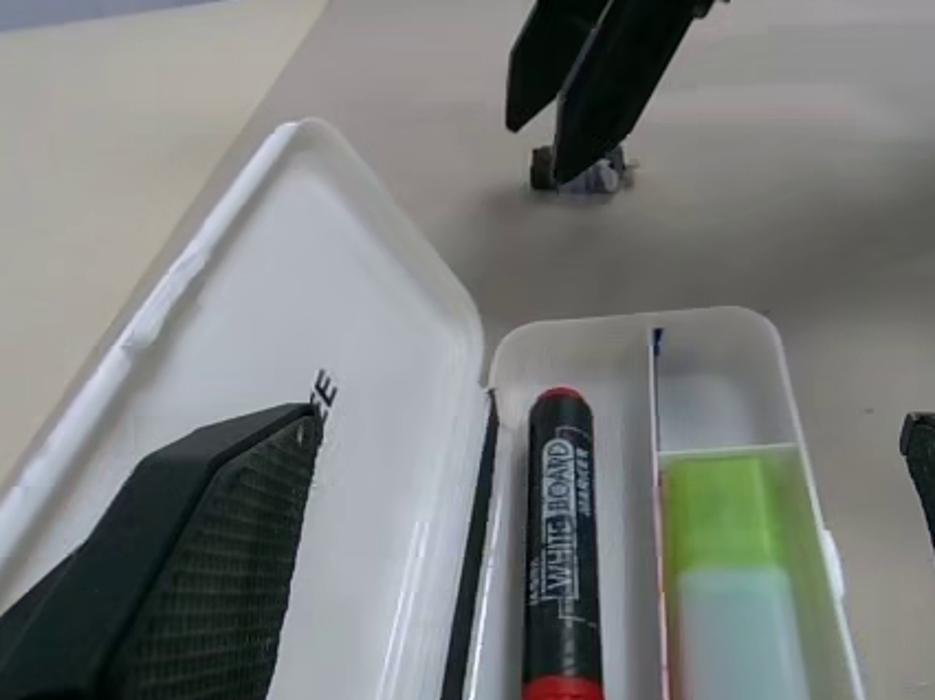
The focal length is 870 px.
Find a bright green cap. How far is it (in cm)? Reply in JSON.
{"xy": [724, 500], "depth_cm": 22.0}
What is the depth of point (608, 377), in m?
0.26
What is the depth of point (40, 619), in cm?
6.0
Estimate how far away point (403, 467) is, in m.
0.21
